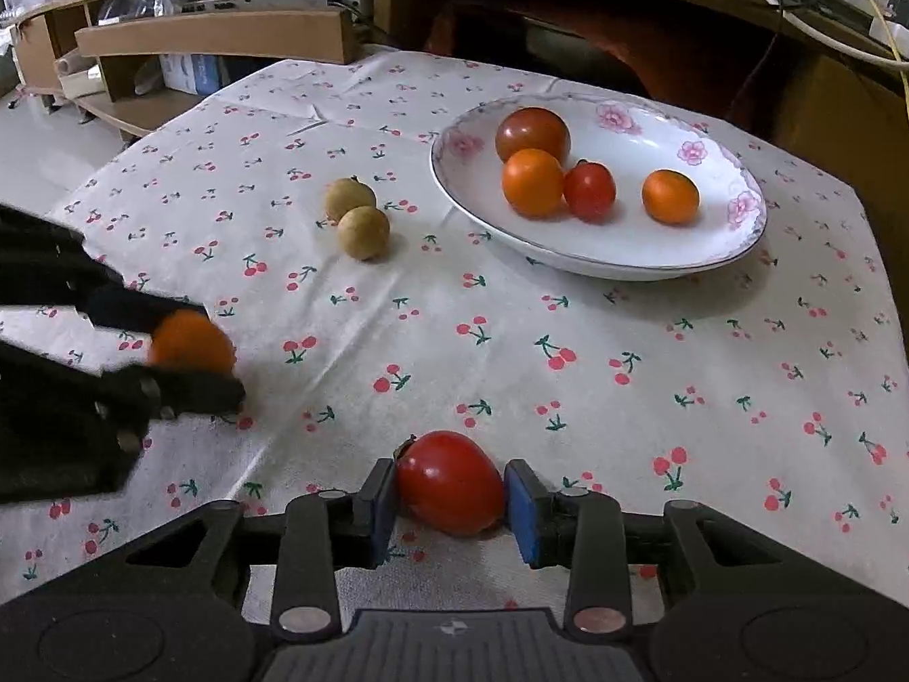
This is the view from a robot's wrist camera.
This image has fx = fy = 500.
Query: With fingers that open to 7.8 centimeters, is the red tomato at pixel column 450, row 483 too wide for the gripper to close around it?
Result: no
Query: If the red tomato at pixel column 450, row 483 were pushed to the flowered white plate at pixel column 630, row 138, would it move closer to the viewer or farther from the viewer?
Result: farther
Query: The red tomato at pixel column 450, row 483 is fixed in place; which horizontal direction should the flowered white plate at pixel column 630, row 138 be shifted to reach it?
Result: left
Query: On the screen, to get to the flowered white plate at pixel column 630, row 138, which vertical direction does the red tomato at pixel column 450, row 483 need to take?
Result: up
